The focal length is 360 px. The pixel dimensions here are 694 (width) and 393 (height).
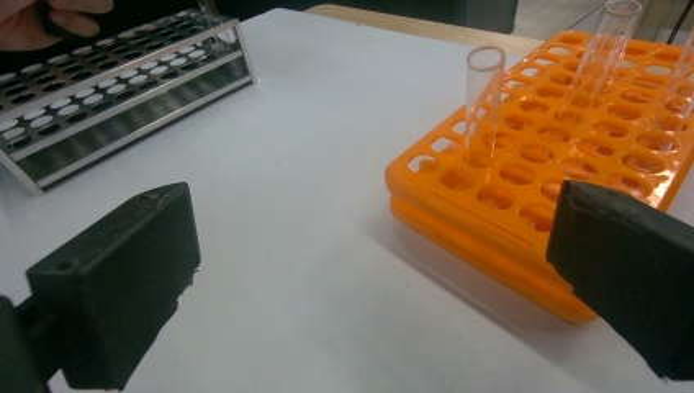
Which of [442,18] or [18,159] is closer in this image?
[18,159]

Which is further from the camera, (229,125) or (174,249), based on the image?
(229,125)

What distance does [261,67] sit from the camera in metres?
0.453

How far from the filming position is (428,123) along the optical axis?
319 millimetres

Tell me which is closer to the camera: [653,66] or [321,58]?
[653,66]

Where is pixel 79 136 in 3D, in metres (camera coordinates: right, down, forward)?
(-0.253, -0.056, 0.334)

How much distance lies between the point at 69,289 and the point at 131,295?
0.012m

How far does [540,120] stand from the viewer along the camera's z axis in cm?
22.0

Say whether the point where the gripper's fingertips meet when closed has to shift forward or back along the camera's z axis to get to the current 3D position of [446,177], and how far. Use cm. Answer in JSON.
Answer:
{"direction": "forward", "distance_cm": 8.5}

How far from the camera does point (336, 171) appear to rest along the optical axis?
28.7 centimetres

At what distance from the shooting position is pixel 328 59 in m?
0.445

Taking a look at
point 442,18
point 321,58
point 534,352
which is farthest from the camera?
point 442,18

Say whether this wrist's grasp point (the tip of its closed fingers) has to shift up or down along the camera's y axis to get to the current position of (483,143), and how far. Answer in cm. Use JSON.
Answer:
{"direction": "up", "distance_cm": 3.4}

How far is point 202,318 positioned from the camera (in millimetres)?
205

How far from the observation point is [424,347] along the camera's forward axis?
177mm

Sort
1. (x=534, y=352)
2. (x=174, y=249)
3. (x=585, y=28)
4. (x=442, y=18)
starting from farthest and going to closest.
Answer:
1. (x=585, y=28)
2. (x=442, y=18)
3. (x=534, y=352)
4. (x=174, y=249)

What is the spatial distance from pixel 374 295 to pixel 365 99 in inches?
8.87

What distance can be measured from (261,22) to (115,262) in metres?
0.617

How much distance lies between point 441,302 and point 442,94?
0.751 feet

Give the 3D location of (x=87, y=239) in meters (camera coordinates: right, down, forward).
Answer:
(-0.045, 0.008, 0.061)

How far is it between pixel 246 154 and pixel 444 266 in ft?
0.653

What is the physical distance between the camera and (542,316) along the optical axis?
0.181 m

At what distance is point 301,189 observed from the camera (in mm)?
276

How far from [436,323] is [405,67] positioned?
305 millimetres

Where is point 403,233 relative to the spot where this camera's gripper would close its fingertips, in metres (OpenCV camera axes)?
(0.028, 0.018, 0.120)

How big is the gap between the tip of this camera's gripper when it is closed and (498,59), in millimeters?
91

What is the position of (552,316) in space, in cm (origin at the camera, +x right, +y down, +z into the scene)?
(10.5, 6.2, 18.1)
